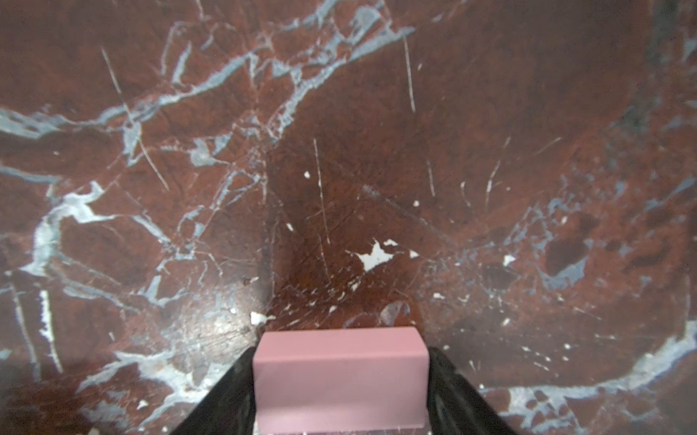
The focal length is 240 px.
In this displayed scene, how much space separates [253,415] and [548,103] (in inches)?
5.69

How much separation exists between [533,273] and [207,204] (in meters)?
0.126

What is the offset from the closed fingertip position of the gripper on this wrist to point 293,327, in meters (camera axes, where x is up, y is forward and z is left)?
(0.010, 0.003, 0.017)

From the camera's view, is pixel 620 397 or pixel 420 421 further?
pixel 620 397

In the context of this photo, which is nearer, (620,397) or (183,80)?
(183,80)

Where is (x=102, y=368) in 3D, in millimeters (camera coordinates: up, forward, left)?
(-56, 97, 94)

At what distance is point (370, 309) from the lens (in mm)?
97

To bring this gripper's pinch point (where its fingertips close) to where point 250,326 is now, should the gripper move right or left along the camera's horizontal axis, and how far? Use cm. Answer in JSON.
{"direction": "left", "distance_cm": 3.4}

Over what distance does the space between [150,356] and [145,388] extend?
0.014 meters

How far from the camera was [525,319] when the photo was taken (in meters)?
0.100

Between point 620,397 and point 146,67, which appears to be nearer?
point 146,67

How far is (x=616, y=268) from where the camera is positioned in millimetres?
97

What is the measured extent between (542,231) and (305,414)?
106 mm

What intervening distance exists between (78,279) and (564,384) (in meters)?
0.200

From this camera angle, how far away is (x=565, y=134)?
8.7 cm

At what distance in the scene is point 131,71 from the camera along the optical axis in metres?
0.079

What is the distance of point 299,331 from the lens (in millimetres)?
97

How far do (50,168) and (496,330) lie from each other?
17.4 centimetres

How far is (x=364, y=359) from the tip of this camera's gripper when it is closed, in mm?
16

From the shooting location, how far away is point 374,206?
0.293 feet

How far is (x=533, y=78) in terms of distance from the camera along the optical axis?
0.083 m

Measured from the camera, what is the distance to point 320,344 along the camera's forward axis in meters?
0.086

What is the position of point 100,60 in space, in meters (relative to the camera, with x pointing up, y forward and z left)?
(0.047, 0.078, 0.076)

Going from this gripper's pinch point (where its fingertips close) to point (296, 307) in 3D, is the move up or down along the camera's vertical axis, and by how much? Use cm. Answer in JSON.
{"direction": "up", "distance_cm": 1.8}

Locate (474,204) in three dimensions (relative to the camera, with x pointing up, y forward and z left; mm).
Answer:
(5, 90, -50)
